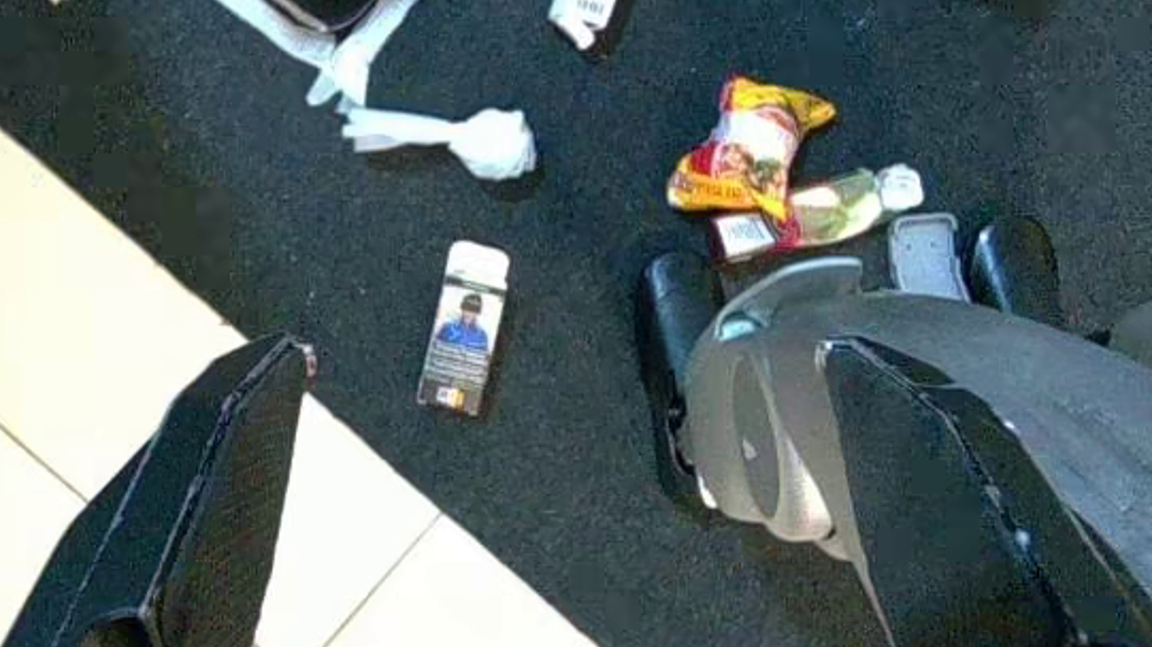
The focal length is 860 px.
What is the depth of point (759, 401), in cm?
30.7
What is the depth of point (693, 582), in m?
0.658
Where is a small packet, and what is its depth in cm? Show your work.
Location: (737, 169)
Edge pixels: (723, 209), (780, 88)
Apparent size = √((780 − 723)² + (209 − 88)²) = 134 px
Physical size ≈ 9.5 cm
Depth = focal length × physical size ÷ apparent size = 860 × 9.5 ÷ 134 = 61.0 cm
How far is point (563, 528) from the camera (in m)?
0.660
